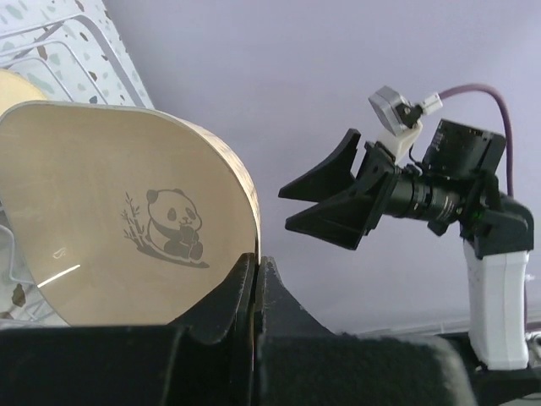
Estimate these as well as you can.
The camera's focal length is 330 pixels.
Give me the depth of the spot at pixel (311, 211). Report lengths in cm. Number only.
35.1
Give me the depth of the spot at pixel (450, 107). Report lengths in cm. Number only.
57.3
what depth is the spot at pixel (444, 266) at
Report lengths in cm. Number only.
74.7
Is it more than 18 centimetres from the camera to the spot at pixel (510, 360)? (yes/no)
Yes.
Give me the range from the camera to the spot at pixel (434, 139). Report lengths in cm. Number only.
38.6
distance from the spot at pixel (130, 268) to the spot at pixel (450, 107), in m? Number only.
0.585
